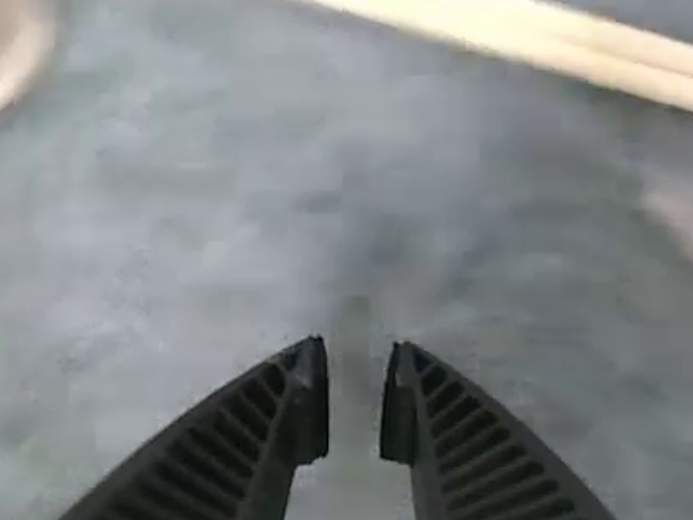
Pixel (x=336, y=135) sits 5.7 inches from the camera.
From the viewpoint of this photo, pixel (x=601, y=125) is 5.5 inches away.
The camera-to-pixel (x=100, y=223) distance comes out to 5.8 inches.
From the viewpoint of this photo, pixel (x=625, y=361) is 5.4 inches away.
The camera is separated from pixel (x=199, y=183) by 5.8 inches.
